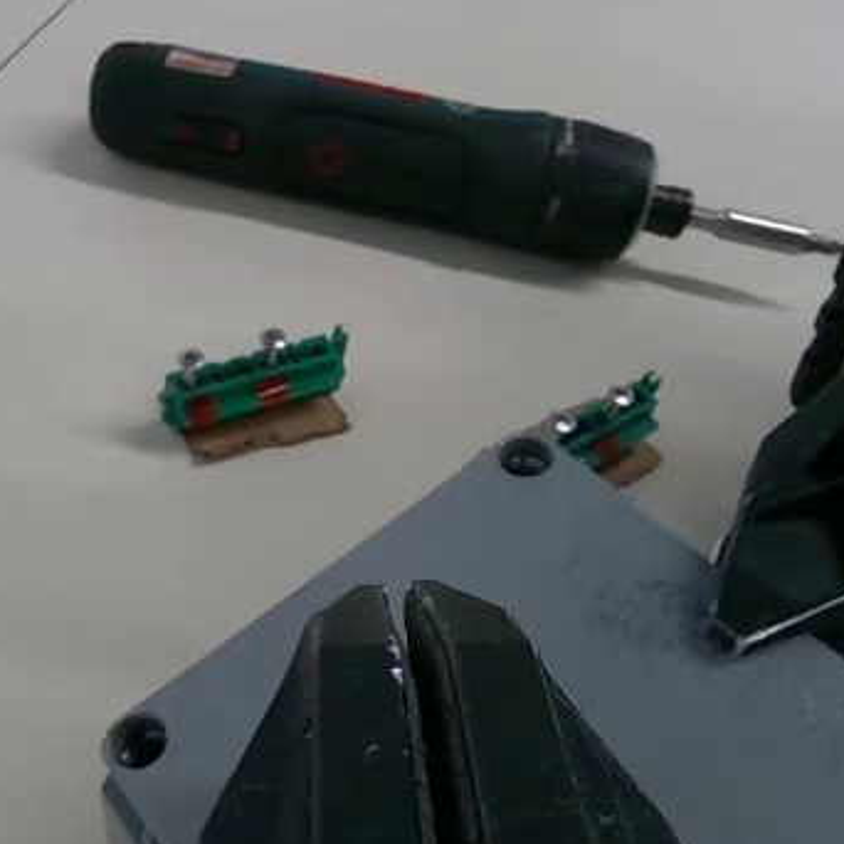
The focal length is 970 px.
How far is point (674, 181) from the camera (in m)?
0.353
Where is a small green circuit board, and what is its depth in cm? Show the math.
Location: (223, 391)
Opposite edges: (162, 404), (343, 358)
Size in pixels = √((343 − 162)² + (404 − 358)²) = 187 px
Real size ≈ 4.6 cm
Depth = focal length × real size / size in pixels = 970 × 4.6 / 187 = 23.9 cm
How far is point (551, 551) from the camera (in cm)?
13.1
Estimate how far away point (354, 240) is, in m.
0.303
